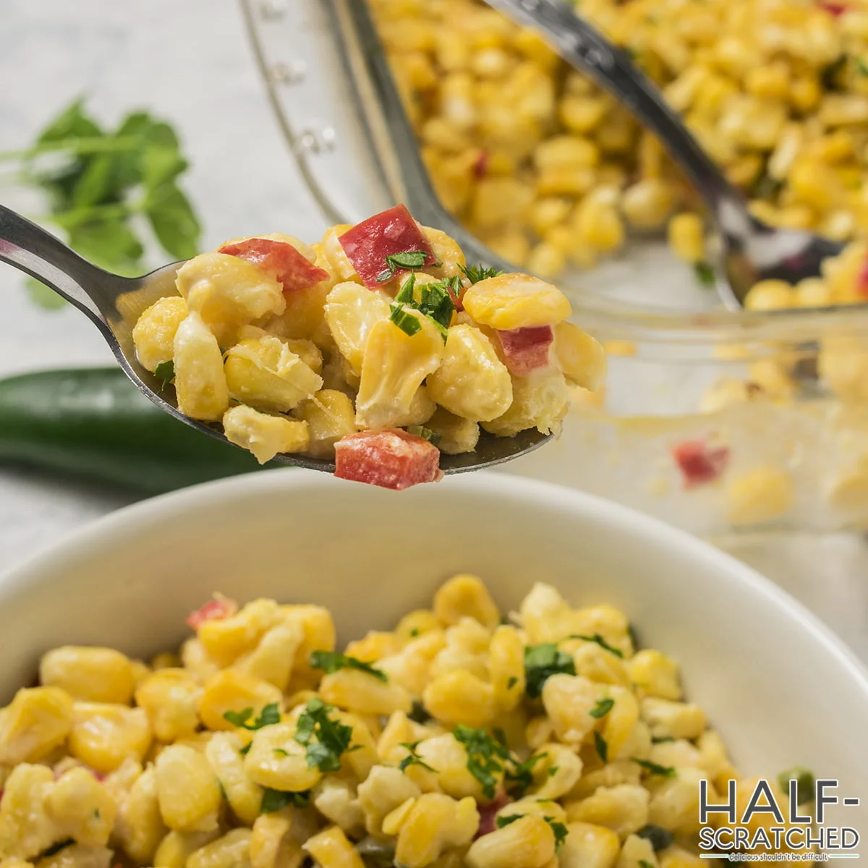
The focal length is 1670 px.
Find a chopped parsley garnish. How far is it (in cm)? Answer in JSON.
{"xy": [343, 663], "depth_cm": 19.4}
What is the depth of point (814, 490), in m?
0.239
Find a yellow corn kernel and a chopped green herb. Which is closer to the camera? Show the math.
Yellow corn kernel: pixel (396, 369), depth: about 15.8 cm
Chopped green herb: pixel (324, 735), depth: about 18.3 cm
Compare the depths: 15.8 < 18.3
Closer to the camera: yellow corn kernel
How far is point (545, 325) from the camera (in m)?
0.162
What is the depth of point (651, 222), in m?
0.286
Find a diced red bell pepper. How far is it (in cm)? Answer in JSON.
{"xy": [278, 262], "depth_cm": 16.3}
